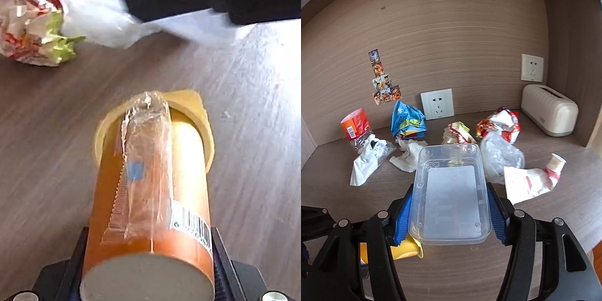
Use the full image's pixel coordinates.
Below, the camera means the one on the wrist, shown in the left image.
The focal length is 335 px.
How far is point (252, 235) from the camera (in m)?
0.159
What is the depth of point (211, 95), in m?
0.230
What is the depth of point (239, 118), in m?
0.215
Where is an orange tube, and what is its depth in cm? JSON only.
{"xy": [191, 180], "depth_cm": 9.8}
